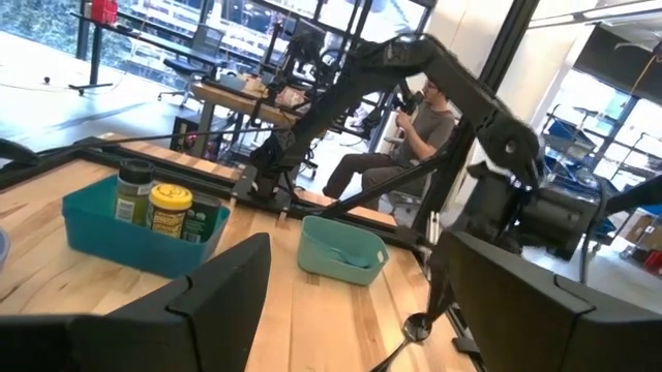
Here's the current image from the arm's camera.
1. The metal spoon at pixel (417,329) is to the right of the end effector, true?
Yep
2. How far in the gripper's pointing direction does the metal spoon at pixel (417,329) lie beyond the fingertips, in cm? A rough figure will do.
30 cm ahead.
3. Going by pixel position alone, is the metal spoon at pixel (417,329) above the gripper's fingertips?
Nope.
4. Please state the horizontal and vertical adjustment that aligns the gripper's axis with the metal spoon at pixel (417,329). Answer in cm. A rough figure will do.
The gripper should go 11 cm right and 31 cm down.
